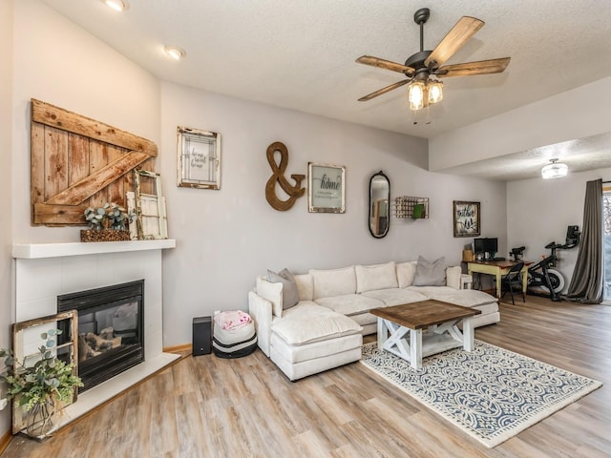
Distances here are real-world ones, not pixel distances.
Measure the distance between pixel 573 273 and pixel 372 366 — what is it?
5127 millimetres

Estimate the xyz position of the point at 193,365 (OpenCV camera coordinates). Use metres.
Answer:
(-1.13, 1.38, 2.88)

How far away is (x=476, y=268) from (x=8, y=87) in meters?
6.51

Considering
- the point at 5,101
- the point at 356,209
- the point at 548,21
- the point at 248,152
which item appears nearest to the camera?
the point at 5,101

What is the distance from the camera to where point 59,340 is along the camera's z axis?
2164 mm

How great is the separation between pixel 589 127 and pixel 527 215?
11.5 feet

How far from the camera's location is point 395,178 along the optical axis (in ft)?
15.9

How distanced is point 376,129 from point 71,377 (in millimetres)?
4677

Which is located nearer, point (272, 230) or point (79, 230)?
point (79, 230)

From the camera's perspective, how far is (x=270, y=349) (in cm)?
296

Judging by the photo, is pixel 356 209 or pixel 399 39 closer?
pixel 399 39

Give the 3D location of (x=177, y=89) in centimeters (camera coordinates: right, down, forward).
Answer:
(-144, -157, 323)

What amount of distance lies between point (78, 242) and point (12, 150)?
741mm

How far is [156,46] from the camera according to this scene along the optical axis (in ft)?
8.44

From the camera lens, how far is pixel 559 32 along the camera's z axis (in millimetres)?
2359

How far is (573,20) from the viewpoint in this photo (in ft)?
7.29

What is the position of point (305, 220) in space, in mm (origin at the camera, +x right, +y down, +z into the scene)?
(-7, -114, 4043)

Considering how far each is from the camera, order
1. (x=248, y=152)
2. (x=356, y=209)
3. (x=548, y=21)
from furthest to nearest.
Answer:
(x=356, y=209) > (x=248, y=152) > (x=548, y=21)

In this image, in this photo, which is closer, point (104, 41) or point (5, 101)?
point (5, 101)

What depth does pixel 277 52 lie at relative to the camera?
2643mm

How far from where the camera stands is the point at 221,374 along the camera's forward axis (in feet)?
8.91

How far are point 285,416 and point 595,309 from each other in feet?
18.3

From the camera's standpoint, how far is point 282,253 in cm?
386
